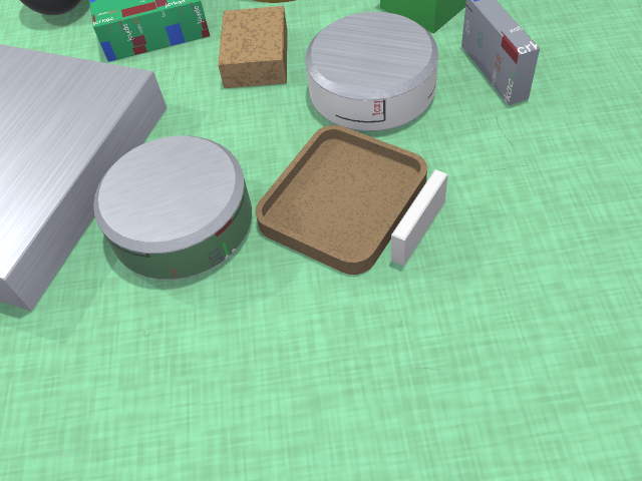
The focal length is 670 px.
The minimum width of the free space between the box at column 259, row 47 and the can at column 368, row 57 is 0.7 inches.
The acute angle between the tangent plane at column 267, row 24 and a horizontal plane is 0°.
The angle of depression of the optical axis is 54°.
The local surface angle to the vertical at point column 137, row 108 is 0°.
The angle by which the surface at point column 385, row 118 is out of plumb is 0°.
